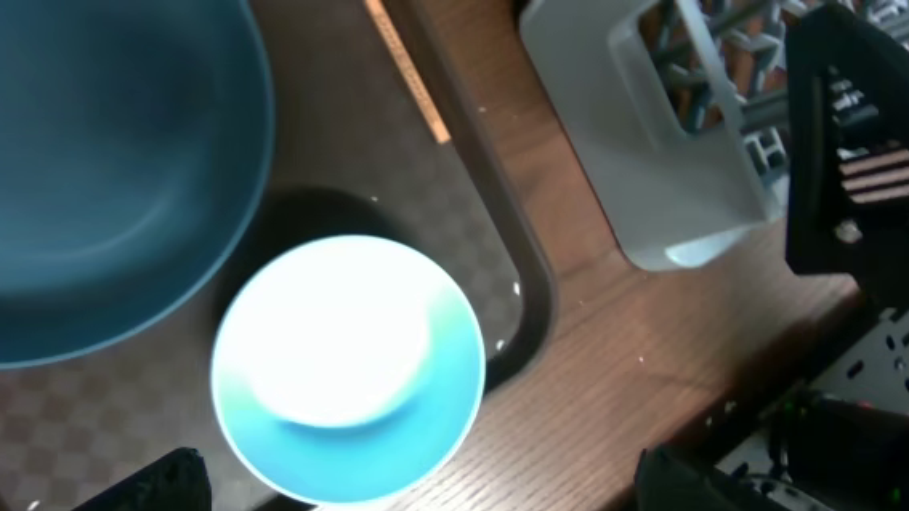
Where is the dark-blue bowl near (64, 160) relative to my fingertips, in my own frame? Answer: left by 0.162 metres, then up by 0.021 metres, then forward by 0.165 metres
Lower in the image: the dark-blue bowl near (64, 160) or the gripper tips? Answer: the gripper tips
